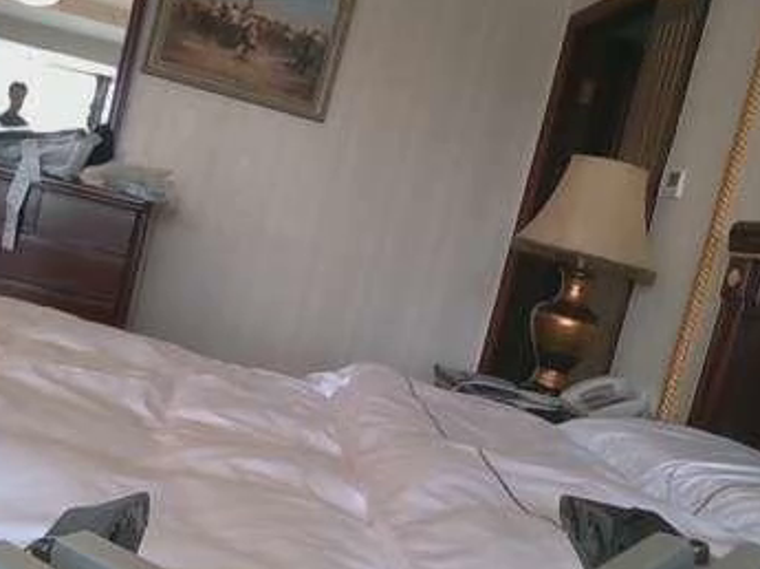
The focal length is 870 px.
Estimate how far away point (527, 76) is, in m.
3.883
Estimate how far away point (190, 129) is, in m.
3.740
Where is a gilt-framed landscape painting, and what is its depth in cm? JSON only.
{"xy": [252, 25], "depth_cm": 370.5}
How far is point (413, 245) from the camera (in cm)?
391.7
